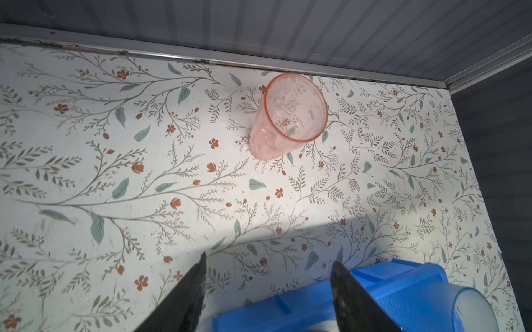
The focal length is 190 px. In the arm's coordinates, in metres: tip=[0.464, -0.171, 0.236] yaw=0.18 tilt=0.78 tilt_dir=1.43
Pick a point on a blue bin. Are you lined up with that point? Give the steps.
Blue bin: at (411, 288)
Where the gripper would land if it went straight down: (222, 238)
Offset right in the picture ~ 0.267 m
Offset up in the picture ~ -0.068 m
Picture right, in the arm's axes = (cos(yaw), sin(yaw)) = (cos(0.18), sin(0.18)) = (0.984, 0.179)
Picture up, in the arm's axes = (-sin(yaw), cos(yaw)) = (-0.179, 0.984)
Move = offset right * picture right + offset up * picture up = 0.267 * (0.984, 0.179) + (-0.068) * (-0.179, 0.984) = (0.275, -0.019) m
Target = tip + move = (0.464, -0.171) + (0.275, -0.019) = (0.739, -0.190) m
Length of the move = sqrt(0.275**2 + (-0.019)**2) = 0.276 m
Lined up (within 0.02 m)? 0.276 >= 0.02, so no
